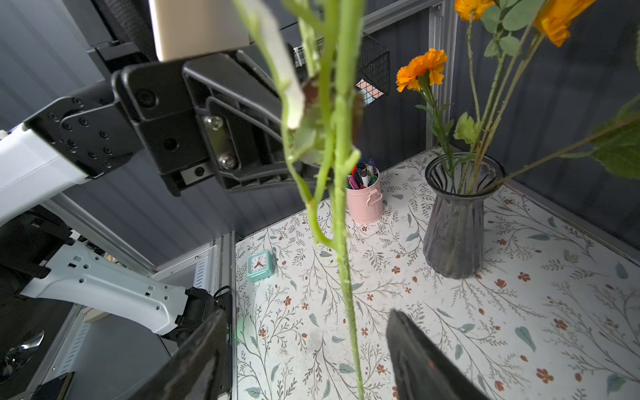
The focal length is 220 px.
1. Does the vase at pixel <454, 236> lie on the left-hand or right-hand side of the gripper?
Right
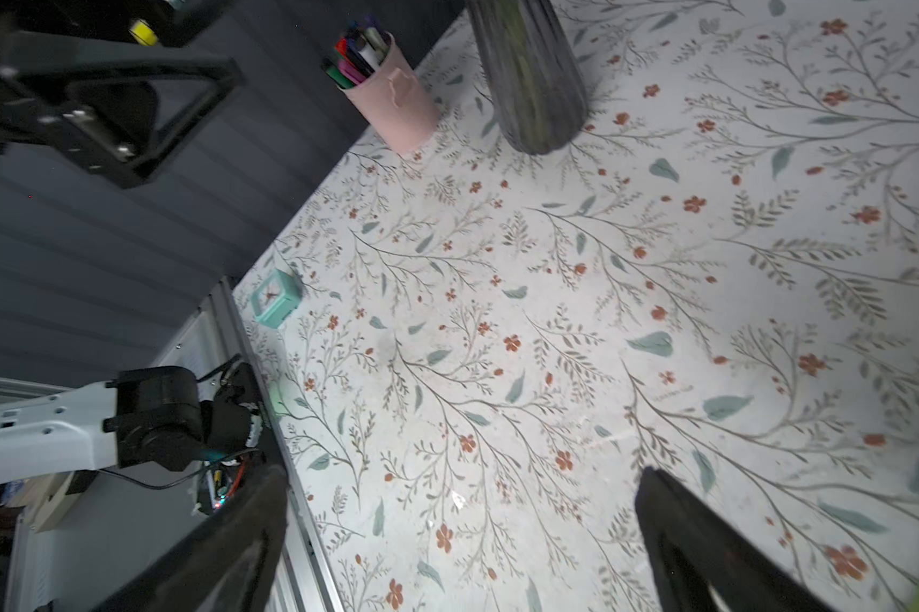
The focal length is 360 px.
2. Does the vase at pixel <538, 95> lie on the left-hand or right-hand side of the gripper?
Right
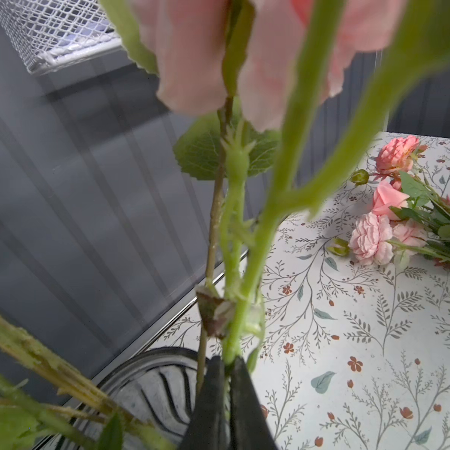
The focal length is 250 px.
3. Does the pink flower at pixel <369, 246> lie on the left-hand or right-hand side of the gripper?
Right
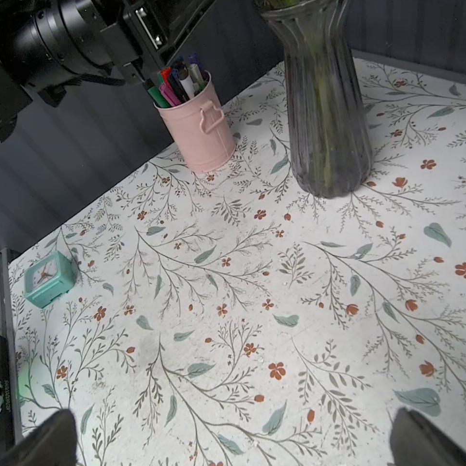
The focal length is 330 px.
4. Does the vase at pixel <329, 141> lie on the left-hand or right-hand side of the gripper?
Right
